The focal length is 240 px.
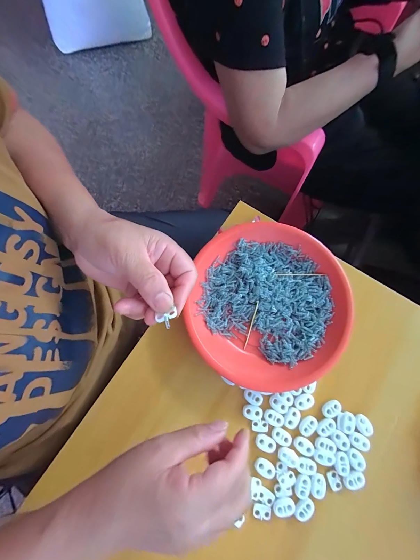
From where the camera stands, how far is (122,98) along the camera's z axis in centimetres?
112.8

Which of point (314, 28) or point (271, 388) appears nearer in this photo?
point (271, 388)

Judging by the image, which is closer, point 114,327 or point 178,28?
point 114,327

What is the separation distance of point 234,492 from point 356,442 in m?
0.173

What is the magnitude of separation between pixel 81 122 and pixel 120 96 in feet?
0.766

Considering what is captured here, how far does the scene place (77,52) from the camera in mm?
1156

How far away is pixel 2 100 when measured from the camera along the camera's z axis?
23.7cm

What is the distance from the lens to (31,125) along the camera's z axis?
27.3cm

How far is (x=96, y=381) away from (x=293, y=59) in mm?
567

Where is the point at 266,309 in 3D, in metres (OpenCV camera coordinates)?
(0.069, 0.035, 0.295)

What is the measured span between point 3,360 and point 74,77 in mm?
1402

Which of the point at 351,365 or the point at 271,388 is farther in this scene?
the point at 351,365

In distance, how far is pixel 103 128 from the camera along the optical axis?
103.8cm

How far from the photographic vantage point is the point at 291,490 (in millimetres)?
257

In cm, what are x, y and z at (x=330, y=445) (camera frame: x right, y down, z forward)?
(13.2, 18.1, 26.5)

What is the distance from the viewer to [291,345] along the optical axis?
28.6cm

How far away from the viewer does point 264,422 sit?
27.3 centimetres

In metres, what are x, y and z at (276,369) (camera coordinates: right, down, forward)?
(0.076, 0.102, 0.278)

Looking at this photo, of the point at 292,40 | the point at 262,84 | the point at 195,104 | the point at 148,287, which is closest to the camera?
the point at 148,287

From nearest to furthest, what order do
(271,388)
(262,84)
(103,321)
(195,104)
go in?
(271,388) < (103,321) < (262,84) < (195,104)

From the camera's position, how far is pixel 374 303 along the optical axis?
1.089 ft

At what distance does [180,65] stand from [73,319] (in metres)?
0.471

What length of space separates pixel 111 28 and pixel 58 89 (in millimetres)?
373
